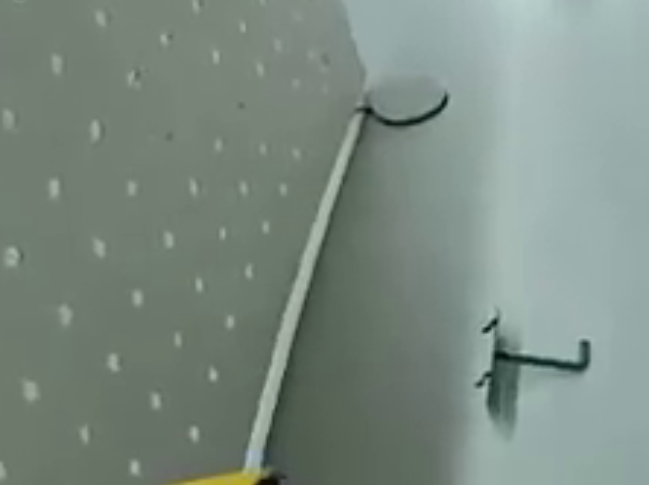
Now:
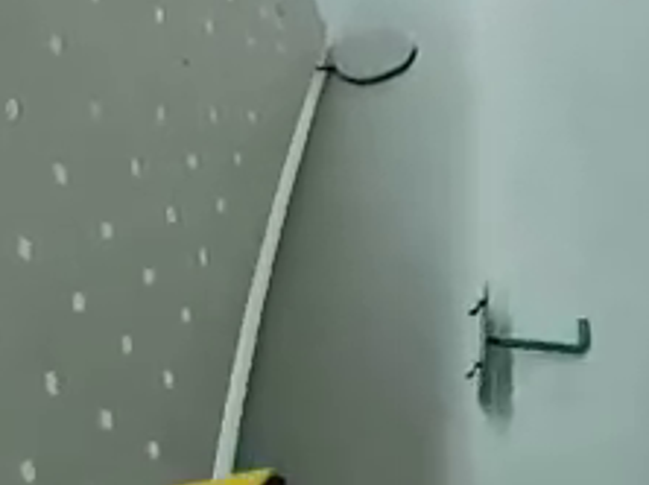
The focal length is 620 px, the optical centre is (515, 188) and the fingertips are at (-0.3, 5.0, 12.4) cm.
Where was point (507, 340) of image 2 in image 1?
[516, 356]
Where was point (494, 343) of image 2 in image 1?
[503, 357]
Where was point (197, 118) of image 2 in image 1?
[248, 151]
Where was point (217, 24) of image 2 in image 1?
[267, 68]
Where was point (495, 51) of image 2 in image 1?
[525, 97]
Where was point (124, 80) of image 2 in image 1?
[186, 113]
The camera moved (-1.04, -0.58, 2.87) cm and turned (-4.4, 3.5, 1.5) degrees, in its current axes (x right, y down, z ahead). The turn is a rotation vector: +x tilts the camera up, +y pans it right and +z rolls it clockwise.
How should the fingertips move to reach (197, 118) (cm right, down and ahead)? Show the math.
Same point in image 1: (248, 151)
Lens distortion: too large to triangulate
Depth by eye ≈ 21.8 cm
Right of the camera ≈ -12.4 cm
Down from the camera ≈ -2.7 cm
Offset = (right, down, depth) - fingertips = (-12.4, -2.7, 21.8) - (-0.3, 5.0, 12.4) = (-12.1, -7.7, 9.4) cm
Between the fingers? no
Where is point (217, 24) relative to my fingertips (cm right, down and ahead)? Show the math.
Same point in image 1: (267, 68)
Lens distortion: too large to triangulate
Depth by eye ≈ 23.4 cm
Right of the camera ≈ -12.6 cm
Down from the camera ≈ -6.9 cm
Offset = (right, down, depth) - fingertips = (-12.6, -6.9, 23.4) - (-0.3, 5.0, 12.4) = (-12.3, -11.9, 11.0) cm
Between the fingers? no
